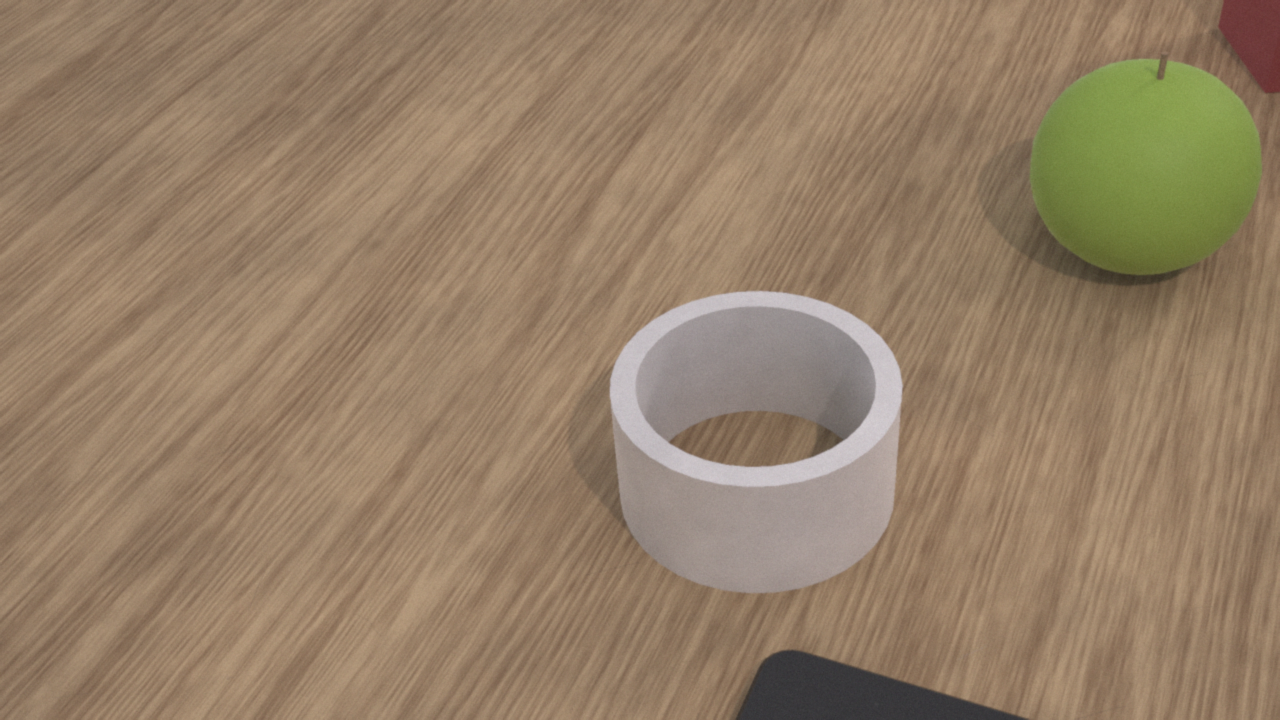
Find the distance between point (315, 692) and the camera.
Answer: That's 44.7cm.
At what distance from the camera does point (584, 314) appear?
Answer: Point (584, 314) sits about 57.6cm away.
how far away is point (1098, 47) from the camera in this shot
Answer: Somewhere near 70.4cm.
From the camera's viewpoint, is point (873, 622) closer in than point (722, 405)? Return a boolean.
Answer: True
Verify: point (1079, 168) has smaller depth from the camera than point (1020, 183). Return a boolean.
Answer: True
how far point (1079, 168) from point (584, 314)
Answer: Roughly 19.2cm.
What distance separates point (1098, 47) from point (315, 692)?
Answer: Around 47.8cm.
